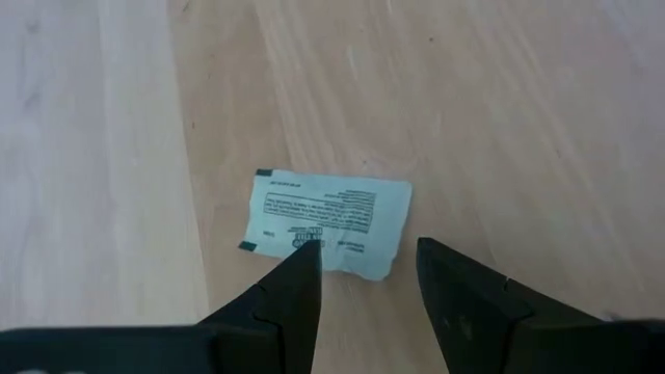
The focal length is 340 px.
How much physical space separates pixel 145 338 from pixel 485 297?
59 millimetres

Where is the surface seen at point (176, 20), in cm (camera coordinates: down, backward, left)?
(-8.7, -17.0, 8.1)

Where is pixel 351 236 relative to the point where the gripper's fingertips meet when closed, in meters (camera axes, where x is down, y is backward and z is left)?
(-0.003, -0.009, 0.004)

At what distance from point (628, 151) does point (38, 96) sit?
27.9cm

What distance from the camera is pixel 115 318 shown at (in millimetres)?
145

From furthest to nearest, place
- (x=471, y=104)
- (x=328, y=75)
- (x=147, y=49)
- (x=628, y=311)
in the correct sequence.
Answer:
(x=147, y=49), (x=328, y=75), (x=471, y=104), (x=628, y=311)

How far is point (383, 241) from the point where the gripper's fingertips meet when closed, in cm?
0.8

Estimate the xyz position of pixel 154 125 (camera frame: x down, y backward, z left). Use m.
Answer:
(-0.031, -0.160, 0.087)

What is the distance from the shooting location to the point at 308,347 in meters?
0.083

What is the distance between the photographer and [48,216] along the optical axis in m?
0.171

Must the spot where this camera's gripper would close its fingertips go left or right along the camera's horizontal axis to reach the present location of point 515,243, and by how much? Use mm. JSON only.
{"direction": "right", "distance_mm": 45}

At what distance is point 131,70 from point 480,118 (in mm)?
170

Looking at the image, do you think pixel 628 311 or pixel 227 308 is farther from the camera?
pixel 628 311

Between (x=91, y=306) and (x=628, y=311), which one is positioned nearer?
(x=628, y=311)

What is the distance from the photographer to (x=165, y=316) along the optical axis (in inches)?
5.39

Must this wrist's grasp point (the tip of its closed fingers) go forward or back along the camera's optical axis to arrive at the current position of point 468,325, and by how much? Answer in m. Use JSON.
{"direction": "back", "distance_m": 0.036}

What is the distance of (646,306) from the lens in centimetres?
8.9

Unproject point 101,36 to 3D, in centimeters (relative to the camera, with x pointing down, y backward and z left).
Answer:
(-8.6, -18.6, 13.1)

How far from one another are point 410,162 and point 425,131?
0.012m

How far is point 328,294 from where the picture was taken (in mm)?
117

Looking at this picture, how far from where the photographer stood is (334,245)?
0.393 ft

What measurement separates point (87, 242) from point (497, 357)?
177mm

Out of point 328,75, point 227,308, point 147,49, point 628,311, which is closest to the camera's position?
point 227,308

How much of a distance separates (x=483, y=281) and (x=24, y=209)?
22.5 cm

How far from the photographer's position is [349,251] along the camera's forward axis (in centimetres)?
11.8

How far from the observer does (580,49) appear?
10.7 centimetres
